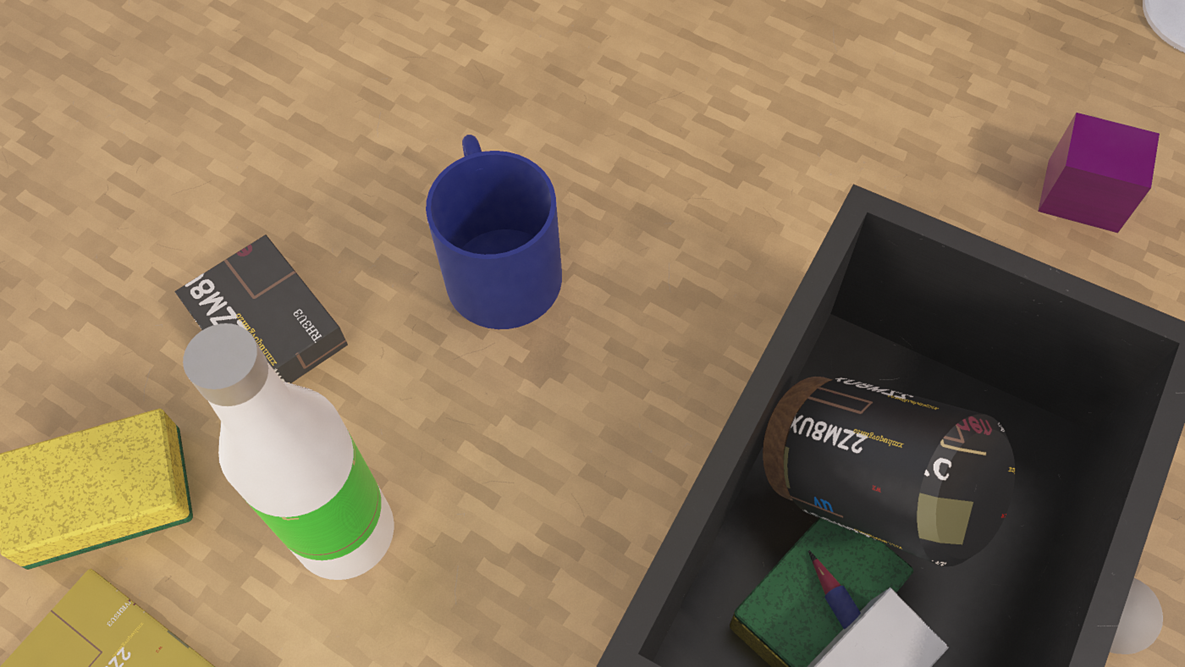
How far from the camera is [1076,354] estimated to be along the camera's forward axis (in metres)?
0.619

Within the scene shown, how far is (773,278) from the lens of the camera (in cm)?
73.0

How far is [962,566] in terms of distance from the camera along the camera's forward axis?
2.083 feet

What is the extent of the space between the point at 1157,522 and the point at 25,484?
66.0 cm

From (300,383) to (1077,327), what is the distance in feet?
1.512

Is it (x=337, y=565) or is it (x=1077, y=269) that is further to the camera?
(x=1077, y=269)

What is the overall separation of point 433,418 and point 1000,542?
1.134 feet

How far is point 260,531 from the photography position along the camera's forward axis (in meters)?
0.655

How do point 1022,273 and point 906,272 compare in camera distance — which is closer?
point 1022,273

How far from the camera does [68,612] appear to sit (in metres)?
0.625

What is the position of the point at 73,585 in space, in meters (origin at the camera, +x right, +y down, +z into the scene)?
(-0.302, 0.146, 0.642)

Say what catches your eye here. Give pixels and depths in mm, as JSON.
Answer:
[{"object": "mug", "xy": [496, 222], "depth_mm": 738}, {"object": "box", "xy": [266, 308], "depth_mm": 695}]

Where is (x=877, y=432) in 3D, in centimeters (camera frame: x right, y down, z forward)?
(14.0, 4.8, 54.3)

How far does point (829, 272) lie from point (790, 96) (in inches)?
9.87

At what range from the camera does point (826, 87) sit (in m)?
0.803

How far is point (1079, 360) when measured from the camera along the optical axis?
62.2 centimetres

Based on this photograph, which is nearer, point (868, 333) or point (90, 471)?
point (90, 471)

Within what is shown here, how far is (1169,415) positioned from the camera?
1.805 feet
